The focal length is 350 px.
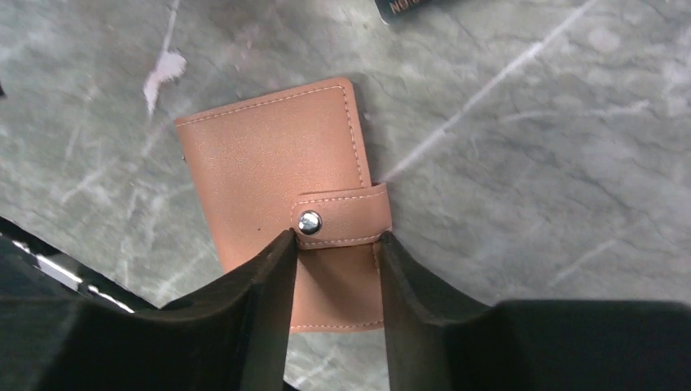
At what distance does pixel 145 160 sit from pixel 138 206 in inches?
1.03

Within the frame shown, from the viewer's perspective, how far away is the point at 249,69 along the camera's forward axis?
0.478 feet

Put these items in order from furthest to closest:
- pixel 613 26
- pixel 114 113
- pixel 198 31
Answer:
pixel 114 113, pixel 198 31, pixel 613 26

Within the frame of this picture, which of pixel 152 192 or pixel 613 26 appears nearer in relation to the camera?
pixel 613 26

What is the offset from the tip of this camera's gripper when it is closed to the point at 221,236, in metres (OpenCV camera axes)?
(-0.053, 0.001, 0.011)

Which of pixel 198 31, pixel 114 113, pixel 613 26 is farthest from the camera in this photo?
pixel 114 113

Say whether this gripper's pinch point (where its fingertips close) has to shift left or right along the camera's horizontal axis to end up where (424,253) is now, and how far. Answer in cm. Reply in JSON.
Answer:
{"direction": "right", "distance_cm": 3.7}

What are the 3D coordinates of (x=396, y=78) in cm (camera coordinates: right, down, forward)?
(1.7, -4.4, 13.4)

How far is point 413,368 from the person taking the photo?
66 millimetres

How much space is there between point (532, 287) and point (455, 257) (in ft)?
0.109

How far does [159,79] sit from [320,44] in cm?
7.7

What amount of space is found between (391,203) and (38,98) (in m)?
0.182

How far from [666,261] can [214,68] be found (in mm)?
194

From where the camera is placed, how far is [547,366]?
0.029 metres

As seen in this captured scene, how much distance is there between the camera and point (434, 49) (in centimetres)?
12.8

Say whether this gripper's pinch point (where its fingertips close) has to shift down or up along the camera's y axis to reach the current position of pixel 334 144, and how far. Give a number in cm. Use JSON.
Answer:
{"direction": "up", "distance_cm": 3.8}

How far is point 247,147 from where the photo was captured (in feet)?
0.474

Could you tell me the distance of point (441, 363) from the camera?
0.173ft

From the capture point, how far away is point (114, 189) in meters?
0.180

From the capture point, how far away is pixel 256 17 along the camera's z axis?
0.457ft

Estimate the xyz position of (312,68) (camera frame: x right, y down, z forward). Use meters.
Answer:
(-0.016, -0.050, 0.140)

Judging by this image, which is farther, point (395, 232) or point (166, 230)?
point (166, 230)

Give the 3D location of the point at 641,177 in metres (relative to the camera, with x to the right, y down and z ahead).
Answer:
(0.104, -0.006, 0.125)

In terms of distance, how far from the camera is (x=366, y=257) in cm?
14.8

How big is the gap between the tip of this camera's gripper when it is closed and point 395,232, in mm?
25

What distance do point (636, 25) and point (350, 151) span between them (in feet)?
0.338
